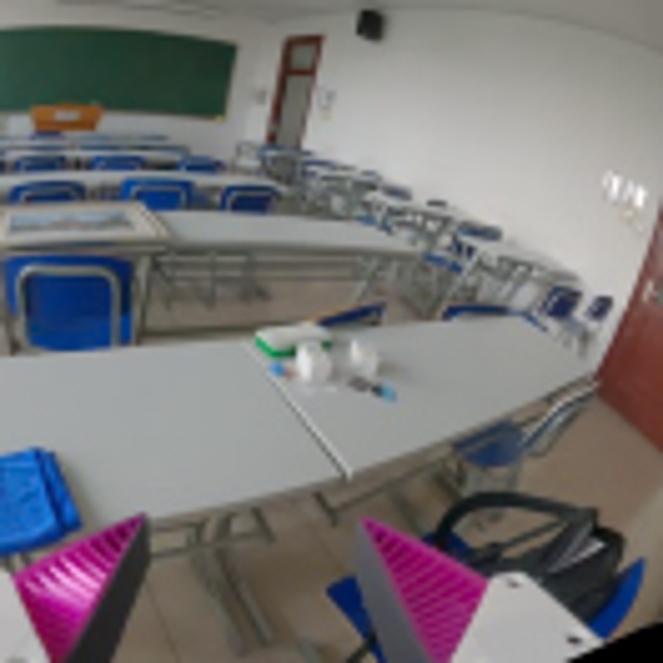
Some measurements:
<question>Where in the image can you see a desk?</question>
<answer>(x=198, y=424)</answer>
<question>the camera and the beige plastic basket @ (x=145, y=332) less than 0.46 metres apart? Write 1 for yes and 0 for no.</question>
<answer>This photo doesn't show any beige plastic basket.</answer>
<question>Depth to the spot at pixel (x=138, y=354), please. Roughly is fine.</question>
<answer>roughly 0.8 metres</answer>
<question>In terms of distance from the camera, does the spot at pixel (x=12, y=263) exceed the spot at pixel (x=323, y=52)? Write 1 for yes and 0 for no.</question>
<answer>0</answer>
